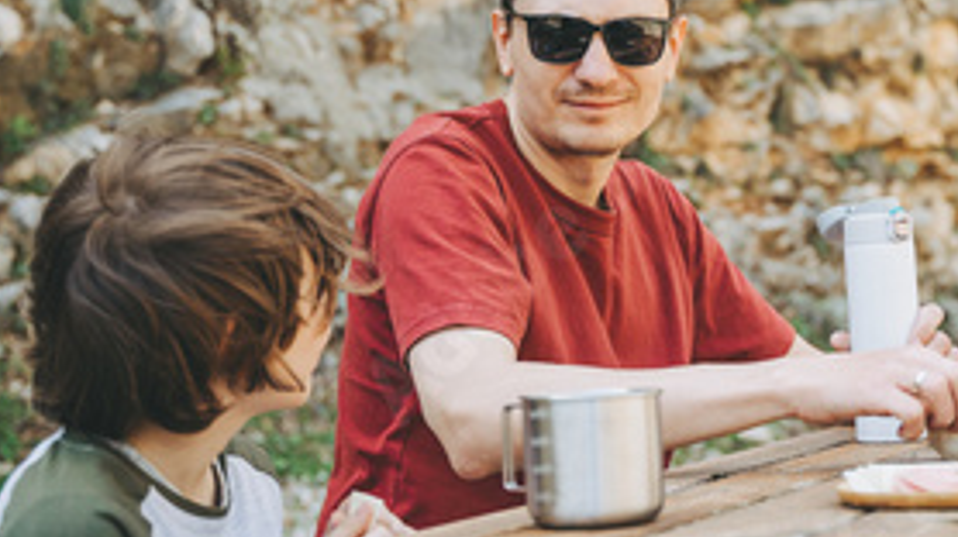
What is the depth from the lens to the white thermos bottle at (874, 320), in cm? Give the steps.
Edges: (859, 202), (900, 440)
Physical size across the line of sight ≈ 36.4 cm
Size in the image = √((900 - 859)² + (440 - 202)²) = 242 px
Focal length ≈ 1340 px
Depth = focal length × physical size / size in the image = 1340 × 36.4 / 242 = 201.6 cm
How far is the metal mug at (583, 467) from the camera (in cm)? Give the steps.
Edges: (502, 459), (663, 459)
Physical size across the line of sight ≈ 17.3 cm
Size in the image = 663 - 502 = 161 px
Depth = focal length × physical size / size in the image = 1340 × 17.3 / 161 = 144.0 cm
